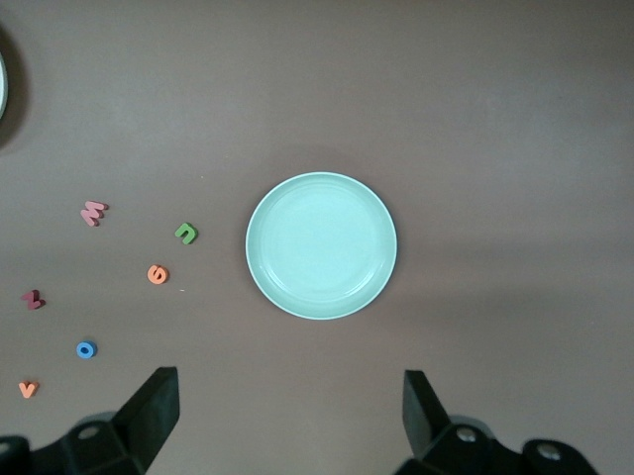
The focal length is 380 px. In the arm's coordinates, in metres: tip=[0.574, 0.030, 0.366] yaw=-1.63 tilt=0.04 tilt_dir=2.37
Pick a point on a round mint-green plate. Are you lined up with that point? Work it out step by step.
Round mint-green plate: pixel (320, 233)
Spot straight below the gripper: (316, 243)
Gap right in the image ~ 0.006 m
Gap up in the image ~ 0.014 m
Image right, in the arm's axes = (cos(yaw), sin(yaw)) = (cos(-1.63), sin(-1.63)) = (-0.059, -0.998)
Image up, in the arm's axes = (-sin(yaw), cos(yaw)) = (0.998, -0.059)
Move = gap right * image right + gap up * image up = 0.006 * (-0.059, -0.998) + 0.014 * (0.998, -0.059) = (0.014, -0.007) m
Goal = tip + move = (0.574, 0.030) + (0.014, -0.007) = (0.588, 0.023) m
Distance to move = sqrt(0.014**2 + (-0.007)**2) = 0.016 m
Lined up (within 0.02 m)? 0.016 < 0.02, so yes
